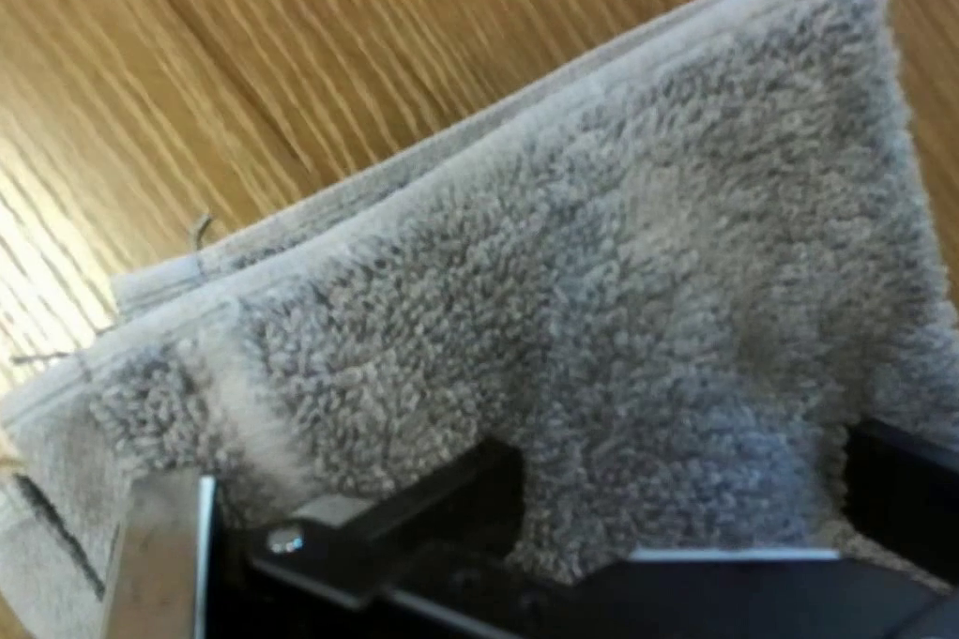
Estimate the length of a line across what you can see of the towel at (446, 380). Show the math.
Actual size ≈ 18.0 cm
Opposite edges: (26, 501), (935, 241)
Size in the image = √((935 − 26)² + (501 − 241)²) = 945 px
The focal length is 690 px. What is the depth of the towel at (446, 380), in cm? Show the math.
Depth = focal length × actual size / size in the image = 690 × 18.0 / 945 = 13.1 cm
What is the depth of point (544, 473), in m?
0.139
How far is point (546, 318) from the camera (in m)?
0.134
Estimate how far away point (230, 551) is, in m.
0.098
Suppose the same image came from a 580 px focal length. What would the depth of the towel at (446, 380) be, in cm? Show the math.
Depth = focal length × actual size / size in the image = 580 × 18.0 / 945 = 11.0 cm
